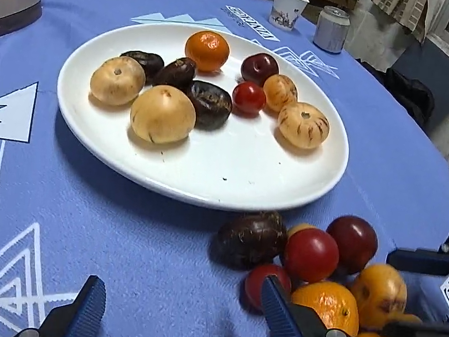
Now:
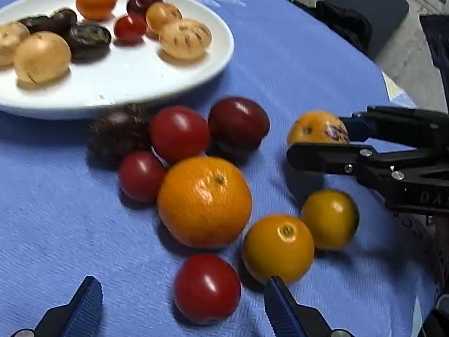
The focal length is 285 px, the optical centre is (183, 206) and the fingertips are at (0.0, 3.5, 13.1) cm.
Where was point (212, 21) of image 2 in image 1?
[323, 104]
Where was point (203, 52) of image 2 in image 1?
[319, 145]
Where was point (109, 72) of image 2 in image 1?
[228, 148]
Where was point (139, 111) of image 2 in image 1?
[281, 224]
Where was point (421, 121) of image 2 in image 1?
out of view
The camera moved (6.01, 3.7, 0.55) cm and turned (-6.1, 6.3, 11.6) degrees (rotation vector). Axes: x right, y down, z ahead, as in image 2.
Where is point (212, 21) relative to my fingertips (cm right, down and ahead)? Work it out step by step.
Same point in image 1: (323, 104)
Lens distortion: too large to triangulate
Estimated depth ≈ 24.8 cm
Right of the camera ≈ 3.0 cm
Down from the camera ≈ -19.2 cm
From the fingertips = (right, down, depth) - fingertips = (3.0, -19.2, 24.8) - (0.0, 3.5, 13.1) = (3.0, -22.7, 11.7) cm
Is that point where the fingertips would close? no
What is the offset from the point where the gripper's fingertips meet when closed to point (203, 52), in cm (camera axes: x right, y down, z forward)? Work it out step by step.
Same point in image 1: (319, 145)
Lens distortion: too large to triangulate
Estimated depth ≈ 22.3 cm
Right of the camera ≈ 1.7 cm
Down from the camera ≈ -13.6 cm
From the fingertips = (right, down, depth) - fingertips = (1.7, -13.6, 22.3) - (0.0, 3.5, 13.1) = (1.7, -17.1, 9.2) cm
Is that point where the fingertips would close? no
